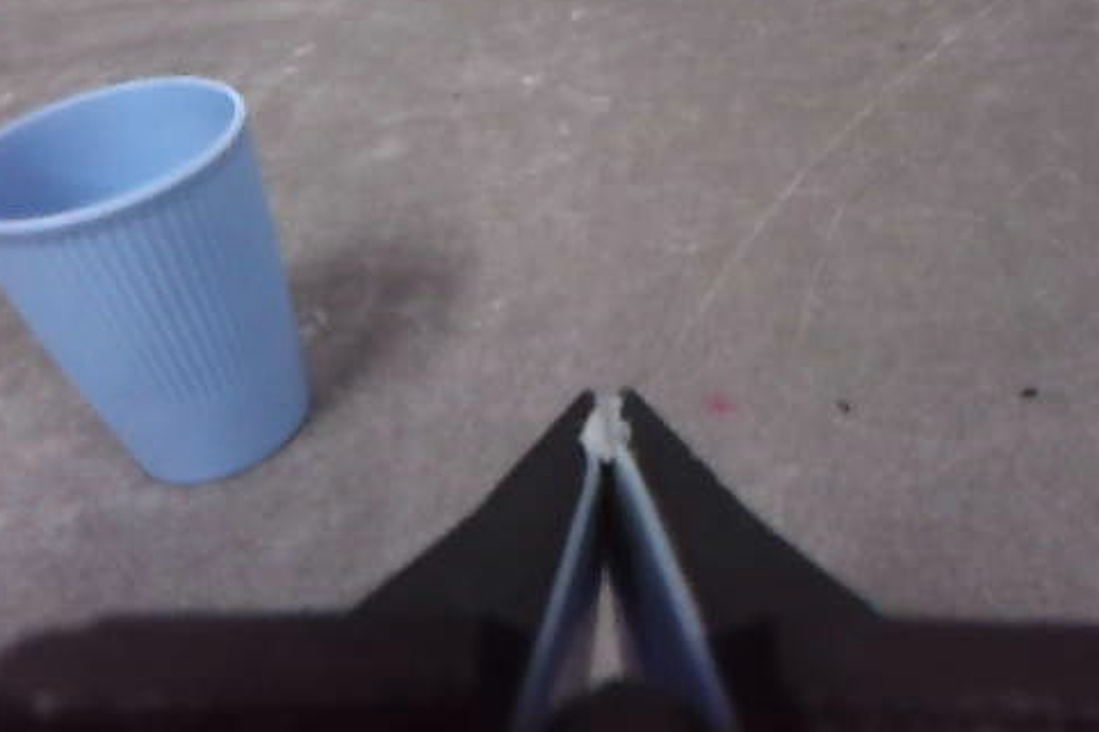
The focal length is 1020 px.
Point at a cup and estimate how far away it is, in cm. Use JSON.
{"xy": [142, 272], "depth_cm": 26.8}
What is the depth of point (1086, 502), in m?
0.264
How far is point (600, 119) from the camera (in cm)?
47.9
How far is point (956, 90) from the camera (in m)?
0.446
